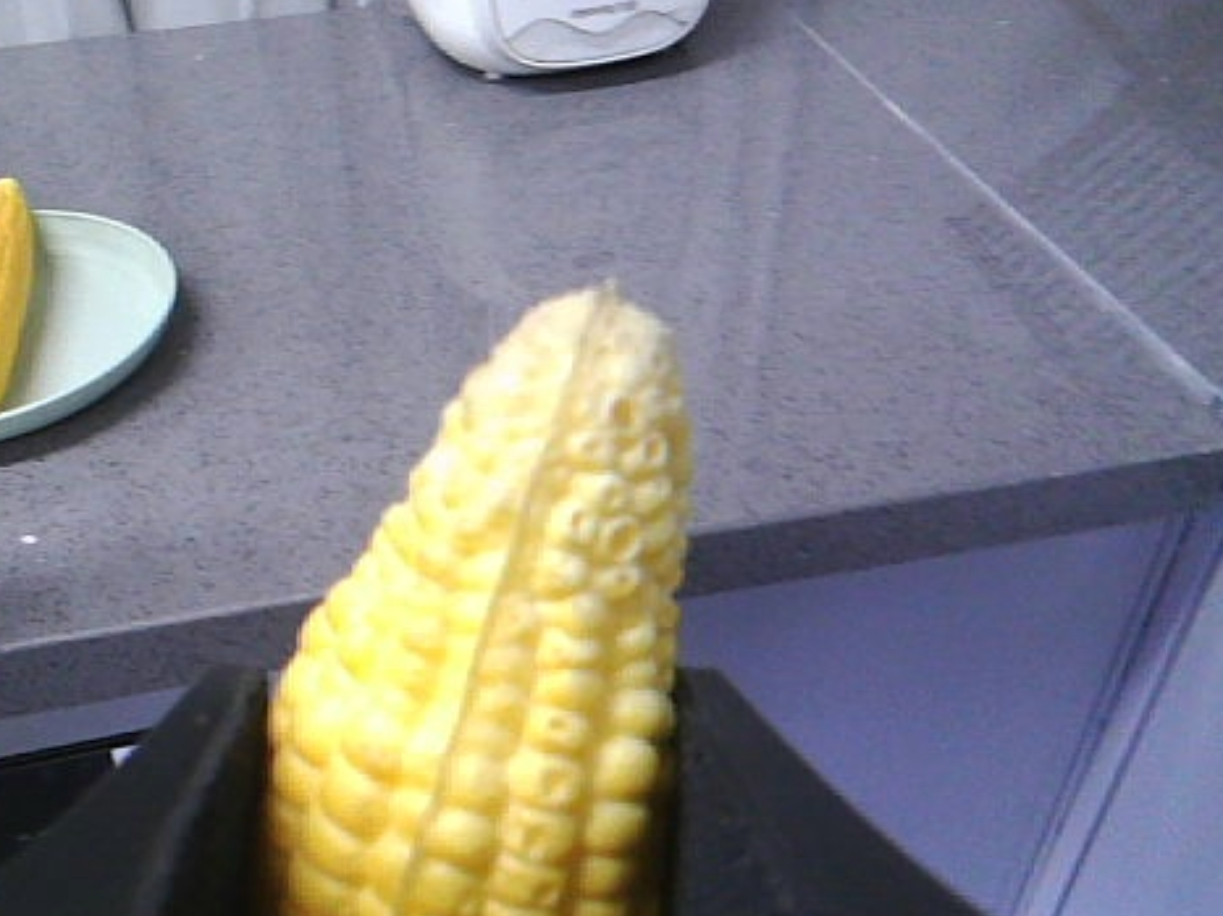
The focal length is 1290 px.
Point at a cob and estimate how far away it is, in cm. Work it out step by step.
Pixel: (463, 822)
Edge pixels: (280, 690), (673, 713)
Size in the image = sqrt((673 - 280)^2 + (713 - 690)^2) = 394 px
Real size: about 3.2 cm
Distance from the camera = focal length * real size / size in the image = 1290 * 3.2 / 394 = 10.5 cm
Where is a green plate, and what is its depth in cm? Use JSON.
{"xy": [103, 297], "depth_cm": 68.1}
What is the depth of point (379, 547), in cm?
10.9
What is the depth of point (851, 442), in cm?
57.2
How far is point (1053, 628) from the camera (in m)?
0.642
